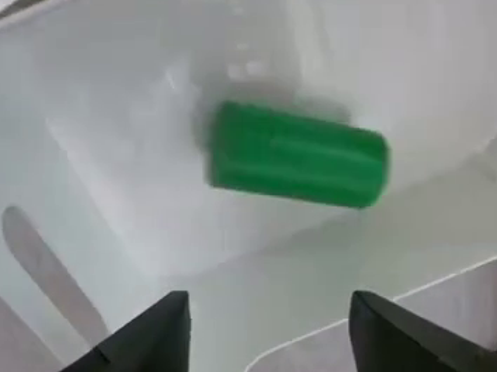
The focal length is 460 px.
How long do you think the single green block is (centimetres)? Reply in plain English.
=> Measured end to end, the single green block is approximately 7.0 centimetres.
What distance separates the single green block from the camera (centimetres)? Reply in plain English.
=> From the viewpoint of this photo, the single green block is 16.5 centimetres away.
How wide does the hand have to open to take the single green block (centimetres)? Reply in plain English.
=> In reality, the single green block is 3.1 centimetres wide.
